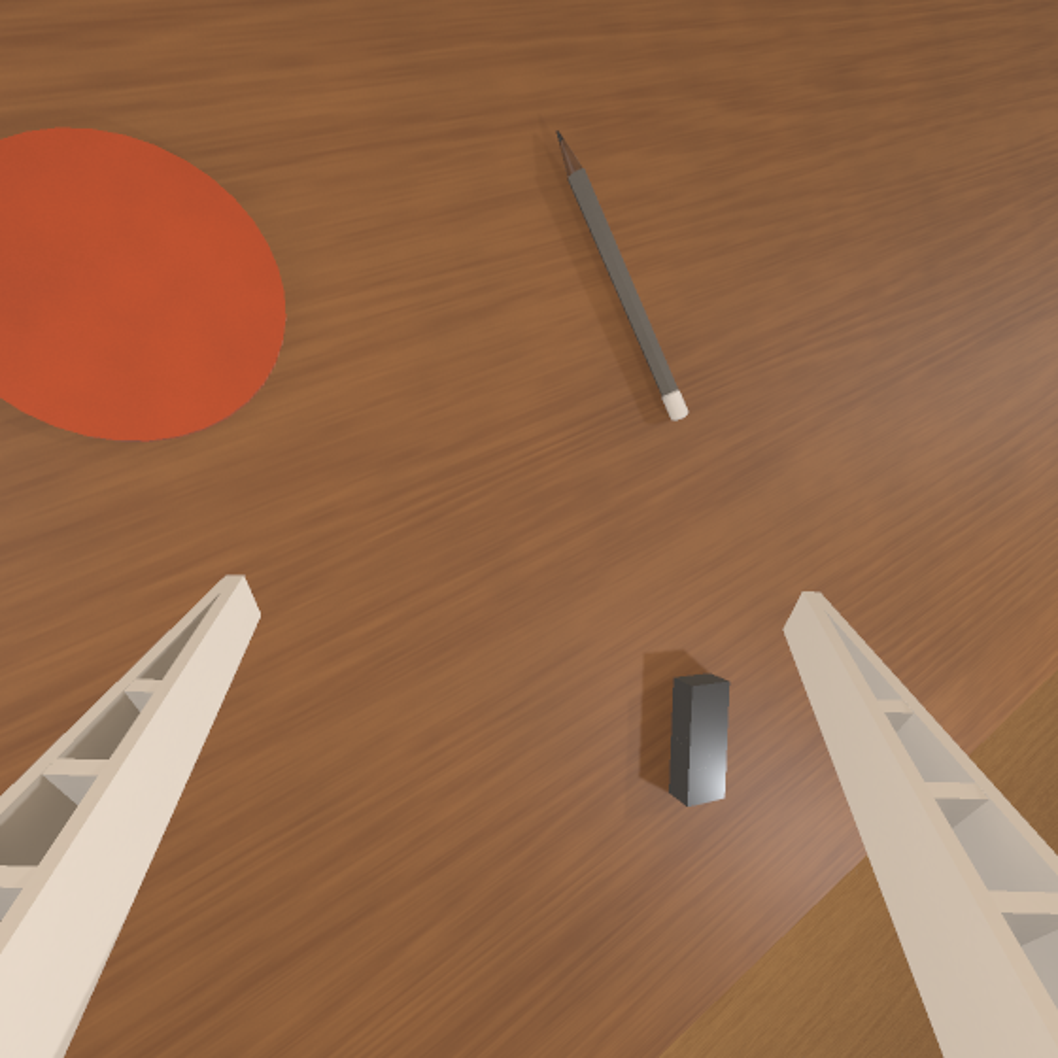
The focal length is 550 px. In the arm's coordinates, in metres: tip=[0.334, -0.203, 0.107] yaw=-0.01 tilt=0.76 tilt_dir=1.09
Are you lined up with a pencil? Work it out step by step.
Pencil: pixel (622, 282)
Where the gripper would land if lowered straight down: (396, 547)
Error right in the image ≈ 0.099 m
Error up in the image ≈ 0.123 m
Image right, in the arm's axes = (cos(yaw), sin(yaw)) = (cos(-0.01), sin(-0.01)) = (1.000, -0.010)
Image up, in the arm's axes = (-sin(yaw), cos(yaw)) = (0.010, 1.000)
Move = error right × image right + error up × image up = 0.099 × (1.000, -0.010) + 0.123 × (0.010, 1.000) = (0.100, 0.122) m
New position = tip + move = (0.334, -0.203) + (0.100, 0.122) = (0.434, -0.081) m
Length of the move = √(0.100² + 0.122²) = 0.158 m
Lined up (within 0.02 m)? 0.158 ≥ 0.02, so no
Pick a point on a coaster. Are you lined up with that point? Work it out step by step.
Coaster: pixel (129, 290)
Where the gripper would land if lowered straight down: (396, 547)
Error right in the image ≈ -0.090 m
Error up in the image ≈ 0.086 m
Image right, in the arm's axes = (cos(yaw), sin(yaw)) = (cos(-0.01), sin(-0.01)) = (1.000, -0.010)
Image up, in the arm's axes = (-sin(yaw), cos(yaw)) = (0.010, 1.000)
Move = error right × image right + error up × image up = -0.090 × (1.000, -0.010) + 0.086 × (0.010, 1.000) = (-0.089, 0.087) m
New position = tip + move = (0.334, -0.203) + (-0.089, 0.087) = (0.245, -0.116) m
Length of the move = √((-0.089)² + 0.087²) = 0.124 m
Lined up (within 0.02 m)? 0.124 ≥ 0.02, so no
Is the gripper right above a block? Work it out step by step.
Block: pixel (699, 739)
Where the gripper would land if lowered straight down: (396, 547)
Error right in the image ≈ 0.151 m
Error up in the image ≈ -0.095 m
Image right, in the arm's axes = (cos(yaw), sin(yaw)) = (cos(-0.01), sin(-0.01)) = (1.000, -0.010)
Image up, in the arm's axes = (-sin(yaw), cos(yaw)) = (0.010, 1.000)
Move = error right × image right + error up × image up = 0.151 × (1.000, -0.010) + (-0.095) × (0.010, 1.000) = (0.150, -0.097) m
New position = tip + move = (0.334, -0.203) + (0.150, -0.097) = (0.484, -0.300) m
Length of the move = √(0.150² + (-0.097)²) = 0.179 m
Lined up (within 0.02 m)? 0.179 ≥ 0.02, so no
